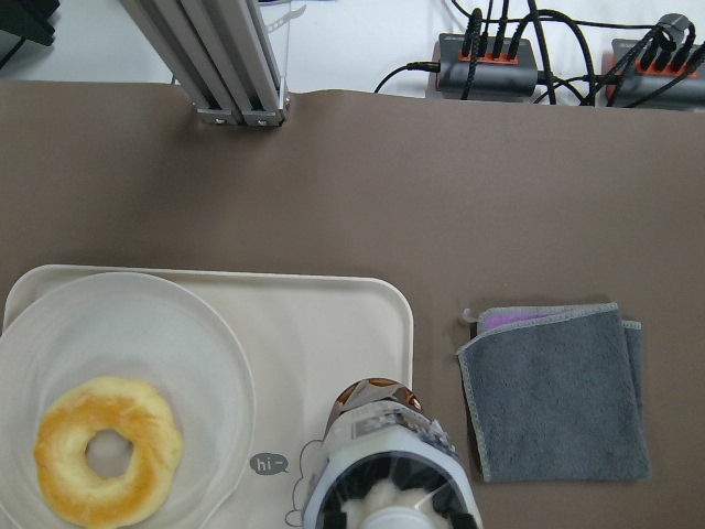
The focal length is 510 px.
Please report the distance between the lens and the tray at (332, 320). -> It's 0.390 meters away.
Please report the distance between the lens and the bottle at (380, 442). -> It's 0.189 meters away.
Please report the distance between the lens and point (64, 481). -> It's 0.349 meters away.
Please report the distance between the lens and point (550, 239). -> It's 0.398 meters away.
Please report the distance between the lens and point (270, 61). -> It's 0.337 meters away.
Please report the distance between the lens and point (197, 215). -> It's 0.401 meters away.
